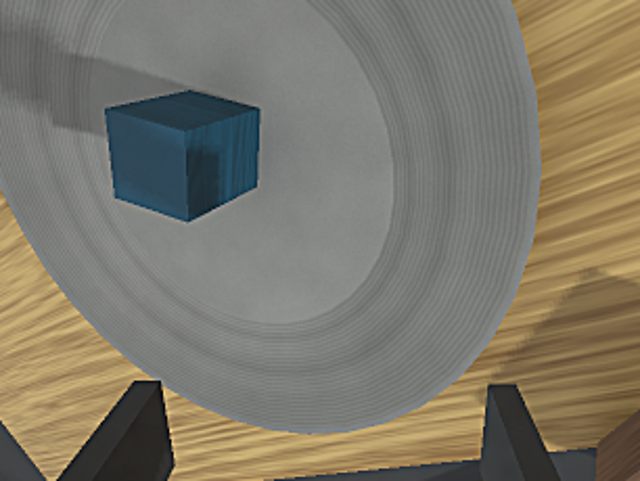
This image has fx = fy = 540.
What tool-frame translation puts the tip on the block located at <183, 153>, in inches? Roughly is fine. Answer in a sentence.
Shift 2 in left, 2 in up and 3 in forward.

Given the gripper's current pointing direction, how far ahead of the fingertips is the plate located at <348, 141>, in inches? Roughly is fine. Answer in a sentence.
The plate is 5 in ahead.

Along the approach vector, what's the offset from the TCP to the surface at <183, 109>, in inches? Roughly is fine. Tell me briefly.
4 in forward.

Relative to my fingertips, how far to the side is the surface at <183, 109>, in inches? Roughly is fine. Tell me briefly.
About 2 in left, I think.

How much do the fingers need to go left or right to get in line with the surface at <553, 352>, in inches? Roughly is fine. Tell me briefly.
From here, 3 in right.

